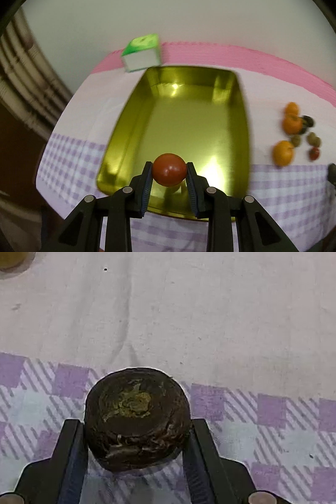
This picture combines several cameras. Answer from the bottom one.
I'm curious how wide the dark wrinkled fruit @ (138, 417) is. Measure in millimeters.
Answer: 32 mm
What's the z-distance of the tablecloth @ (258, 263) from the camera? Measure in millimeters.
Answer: 161 mm
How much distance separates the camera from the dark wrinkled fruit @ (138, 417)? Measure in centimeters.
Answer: 10.9 cm
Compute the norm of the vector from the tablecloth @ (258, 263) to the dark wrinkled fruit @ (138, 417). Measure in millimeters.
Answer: 94 mm
